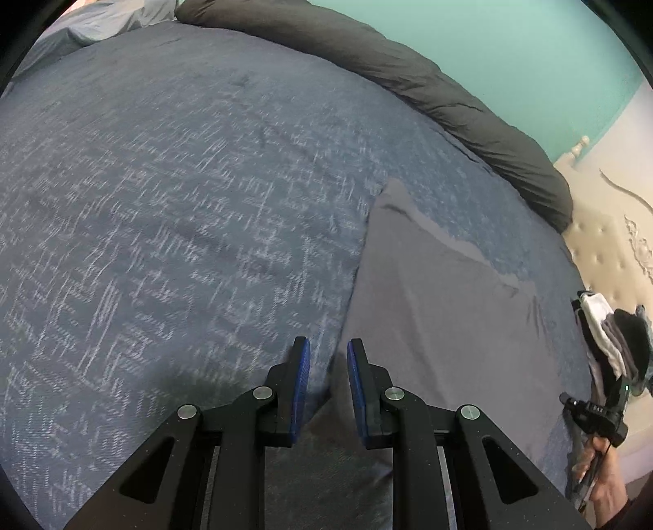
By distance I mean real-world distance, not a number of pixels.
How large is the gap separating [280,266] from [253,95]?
9.79 inches

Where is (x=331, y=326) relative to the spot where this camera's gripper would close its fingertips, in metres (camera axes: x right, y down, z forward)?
(0.002, -0.008, 0.020)

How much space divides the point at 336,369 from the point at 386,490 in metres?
0.083

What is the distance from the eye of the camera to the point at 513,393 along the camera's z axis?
7.84 inches

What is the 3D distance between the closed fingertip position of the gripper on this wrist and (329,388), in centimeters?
2.4

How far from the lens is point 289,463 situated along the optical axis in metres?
0.101

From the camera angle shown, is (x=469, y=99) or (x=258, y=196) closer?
(x=258, y=196)

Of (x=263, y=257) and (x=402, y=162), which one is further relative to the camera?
(x=402, y=162)

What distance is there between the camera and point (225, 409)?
0.072 meters

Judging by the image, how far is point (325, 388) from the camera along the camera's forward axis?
131 millimetres

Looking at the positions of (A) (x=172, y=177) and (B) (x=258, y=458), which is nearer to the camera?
(B) (x=258, y=458)

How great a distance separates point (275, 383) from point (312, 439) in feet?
0.171

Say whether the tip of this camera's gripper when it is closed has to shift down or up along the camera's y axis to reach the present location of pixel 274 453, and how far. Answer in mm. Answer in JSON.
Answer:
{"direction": "down", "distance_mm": 48}

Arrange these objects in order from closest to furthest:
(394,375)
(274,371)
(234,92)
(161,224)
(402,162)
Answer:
(274,371)
(161,224)
(394,375)
(234,92)
(402,162)

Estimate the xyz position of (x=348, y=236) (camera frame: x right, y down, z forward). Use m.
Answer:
(0.016, -0.033, 0.186)

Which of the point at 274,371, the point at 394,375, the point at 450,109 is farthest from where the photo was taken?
the point at 450,109

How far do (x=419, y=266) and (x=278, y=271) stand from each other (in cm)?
12.5

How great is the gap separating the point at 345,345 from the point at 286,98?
0.316 meters

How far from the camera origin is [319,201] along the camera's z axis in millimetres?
189

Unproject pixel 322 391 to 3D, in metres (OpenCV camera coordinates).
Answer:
(-0.003, 0.060, 0.129)

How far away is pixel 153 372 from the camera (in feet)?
0.305

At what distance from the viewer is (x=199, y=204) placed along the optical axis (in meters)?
0.140

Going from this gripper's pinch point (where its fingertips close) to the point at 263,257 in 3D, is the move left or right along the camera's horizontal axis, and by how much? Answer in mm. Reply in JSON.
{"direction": "left", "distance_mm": 37}

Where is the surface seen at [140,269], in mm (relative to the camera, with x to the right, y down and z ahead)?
(-98, -7, 108)

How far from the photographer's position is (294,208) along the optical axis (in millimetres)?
173

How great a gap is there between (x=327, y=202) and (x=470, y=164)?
621mm

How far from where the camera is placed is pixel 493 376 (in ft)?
0.638
